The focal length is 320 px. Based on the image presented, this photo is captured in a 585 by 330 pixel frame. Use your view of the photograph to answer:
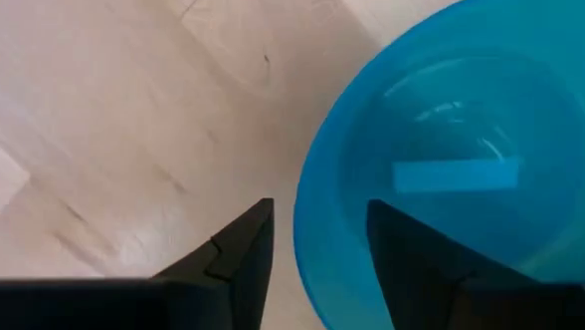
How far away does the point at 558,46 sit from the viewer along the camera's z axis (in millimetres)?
106

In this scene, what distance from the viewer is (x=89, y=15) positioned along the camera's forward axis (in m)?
0.117

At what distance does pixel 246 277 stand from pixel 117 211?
0.331ft

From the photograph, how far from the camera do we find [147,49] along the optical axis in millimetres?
119

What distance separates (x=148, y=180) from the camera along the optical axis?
0.136m

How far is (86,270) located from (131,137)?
0.073 meters

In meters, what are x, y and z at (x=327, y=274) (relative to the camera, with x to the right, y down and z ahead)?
(0.014, 0.042, 0.125)

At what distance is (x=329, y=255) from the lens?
12.6cm

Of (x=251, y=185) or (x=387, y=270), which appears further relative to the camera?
(x=251, y=185)

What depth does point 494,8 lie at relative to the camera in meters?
0.103

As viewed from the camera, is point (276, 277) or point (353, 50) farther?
point (276, 277)

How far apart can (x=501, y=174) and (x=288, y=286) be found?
0.100m

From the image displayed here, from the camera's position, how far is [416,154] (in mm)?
122

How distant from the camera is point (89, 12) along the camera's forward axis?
0.384ft

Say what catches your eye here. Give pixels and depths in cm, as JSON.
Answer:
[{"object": "teal bowl", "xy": [425, 134], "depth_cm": 12.0}]

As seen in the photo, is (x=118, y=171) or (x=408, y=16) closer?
(x=408, y=16)

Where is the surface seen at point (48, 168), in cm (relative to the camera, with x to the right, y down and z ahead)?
(-10.5, 0.2, 13.9)

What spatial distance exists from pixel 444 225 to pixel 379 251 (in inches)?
2.00
